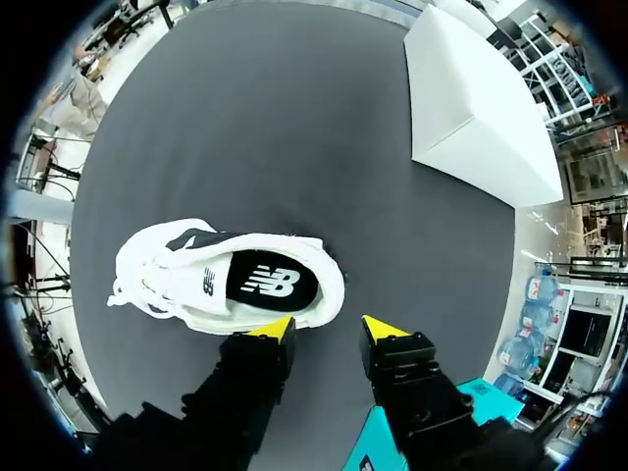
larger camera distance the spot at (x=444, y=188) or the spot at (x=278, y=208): the spot at (x=444, y=188)
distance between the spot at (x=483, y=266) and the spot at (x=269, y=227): 36 centimeters
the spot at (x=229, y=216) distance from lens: 23 centimeters
